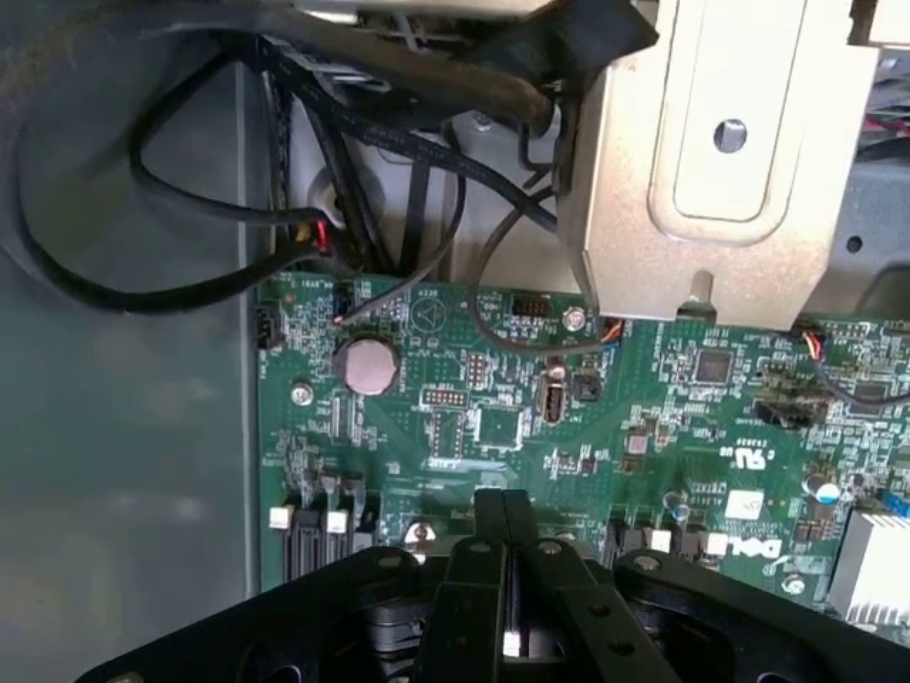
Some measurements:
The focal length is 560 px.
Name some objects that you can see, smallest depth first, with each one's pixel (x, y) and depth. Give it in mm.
- black cable: [24, 76], 74 mm
- silver metal bracket: [713, 161], 102 mm
- black cable: [167, 107], 128 mm
- black cable: [293, 76], 138 mm
- black cable: [498, 235], 146 mm
- black cable: [819, 369], 179 mm
- black cable: [276, 101], 187 mm
- black cable: [404, 286], 191 mm
- black cable: [360, 219], 192 mm
- silver coin cell battery: [368, 364], 194 mm
- black cable: [415, 224], 203 mm
- green circuit board: [728, 437], 204 mm

